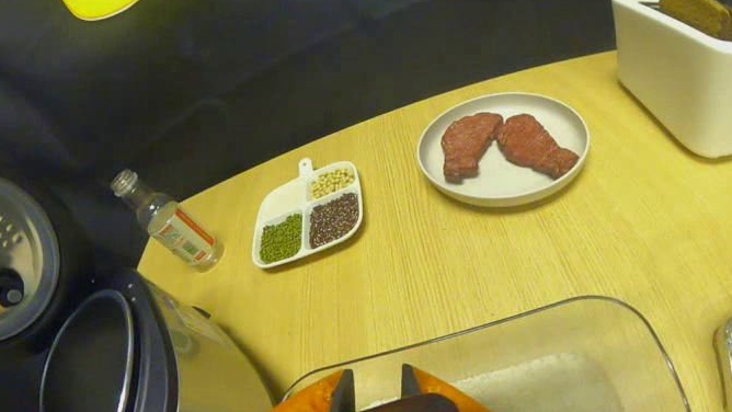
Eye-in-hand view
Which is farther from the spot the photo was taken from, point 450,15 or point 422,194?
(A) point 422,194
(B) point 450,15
B
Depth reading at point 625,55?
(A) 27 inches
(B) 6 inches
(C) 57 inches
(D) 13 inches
D
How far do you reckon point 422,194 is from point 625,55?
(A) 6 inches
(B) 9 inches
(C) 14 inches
C
